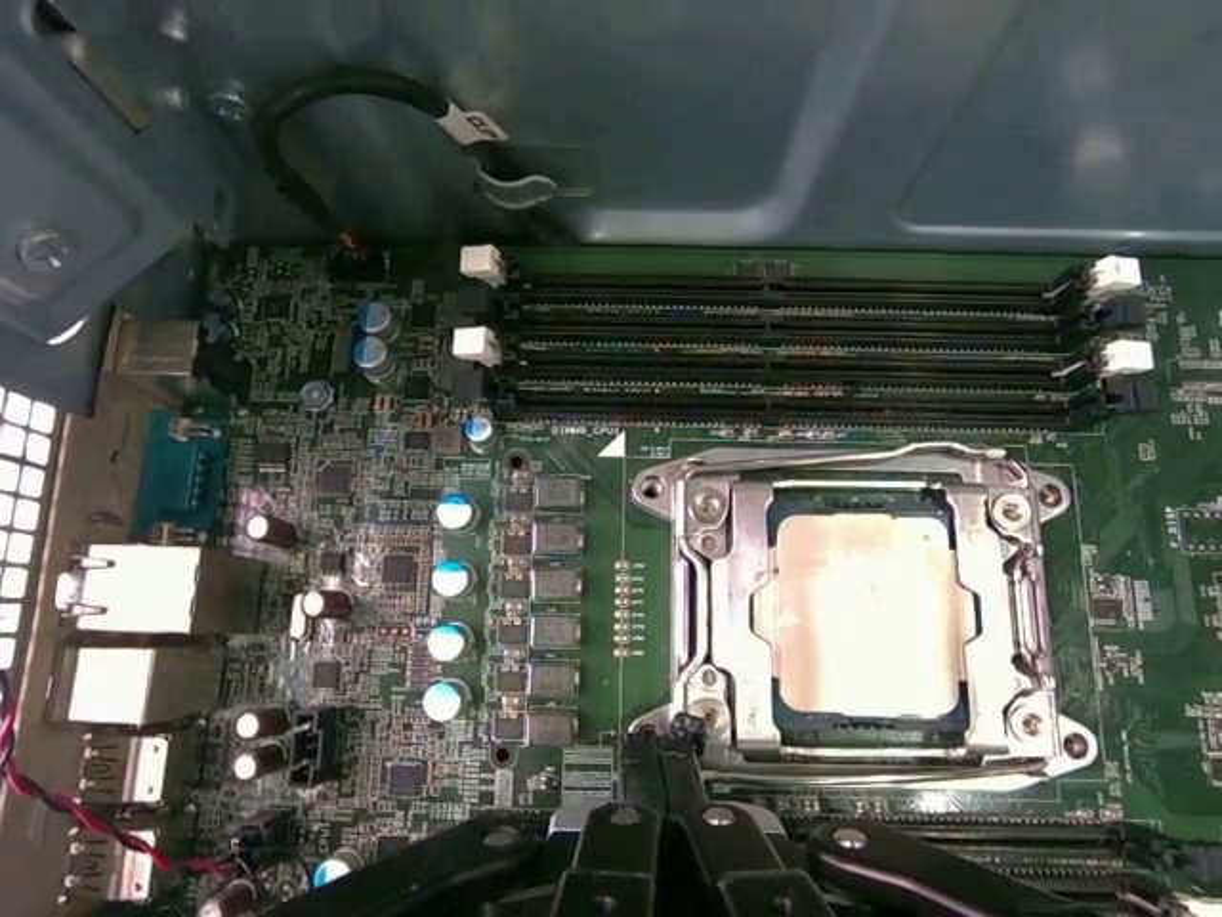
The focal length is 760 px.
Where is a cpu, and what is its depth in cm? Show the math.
Location: (862, 614)
Edge pixels: (752, 610), (962, 620)
Span in pixels = √((962 - 752)² + (620 - 610)²) = 210 px
Actual span ≈ 4.6 cm
Depth = focal length · actual span / span in pixels = 760 · 4.6 / 210 = 16.6 cm
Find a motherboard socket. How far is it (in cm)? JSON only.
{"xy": [711, 572], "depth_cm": 17.1}
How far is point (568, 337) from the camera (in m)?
0.186
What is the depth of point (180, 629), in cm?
14.6
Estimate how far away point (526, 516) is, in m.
0.179
